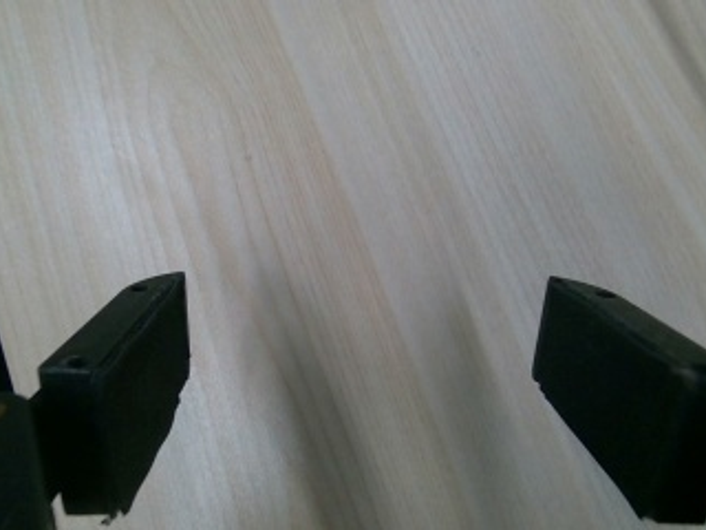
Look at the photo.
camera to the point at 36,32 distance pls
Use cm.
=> 13.9 centimeters.
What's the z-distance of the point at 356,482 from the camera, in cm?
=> 12.5 centimeters.
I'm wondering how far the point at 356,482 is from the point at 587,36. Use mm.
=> 138 millimeters.
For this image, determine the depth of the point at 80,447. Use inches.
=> 2.4 inches.
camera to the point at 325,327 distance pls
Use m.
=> 0.130 meters.
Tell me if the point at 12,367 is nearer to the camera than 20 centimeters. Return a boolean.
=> True
